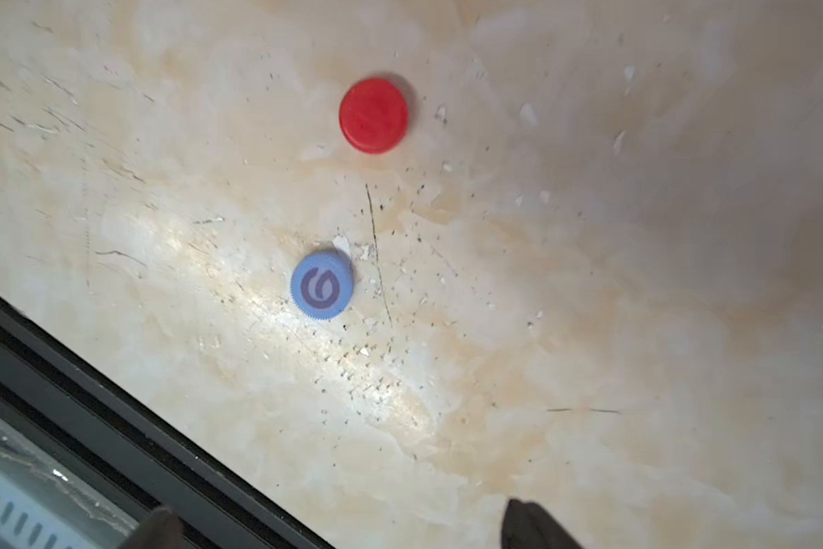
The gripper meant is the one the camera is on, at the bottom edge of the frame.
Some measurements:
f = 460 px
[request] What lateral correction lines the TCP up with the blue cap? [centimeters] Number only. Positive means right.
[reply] -1.3
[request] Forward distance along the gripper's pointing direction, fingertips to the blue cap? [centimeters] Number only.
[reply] 13.8
